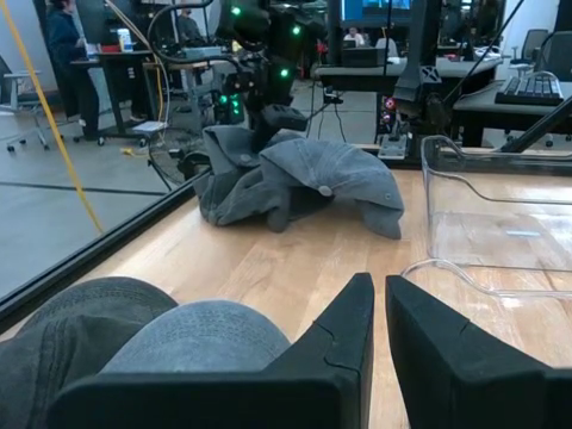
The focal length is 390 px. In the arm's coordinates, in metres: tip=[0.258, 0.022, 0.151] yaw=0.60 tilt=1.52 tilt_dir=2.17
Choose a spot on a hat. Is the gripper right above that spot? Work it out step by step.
Hat: at (210, 337)
Going straight down, the gripper lands: below the image
Error right in the image: about -0.089 m
Error up in the image: about 0.096 m
Image right, in the arm's axes = (cos(yaw), sin(yaw)) = (cos(0.60), sin(0.60)) = (0.825, 0.565)
Image up, in the arm's axes = (-sin(yaw), cos(yaw)) = (-0.565, 0.825)
Move = error right * image right + error up * image up = -0.089 * (0.825, 0.565) + 0.096 * (-0.565, 0.825) = (-0.128, 0.029) m
Goal = tip + move = (0.258, 0.022) + (-0.128, 0.029) = (0.130, 0.051) m
Distance to move = sqrt((-0.128)^2 + 0.029^2) = 0.131 m
Lined up (within 0.02 m)? 0.131 >= 0.02, so no
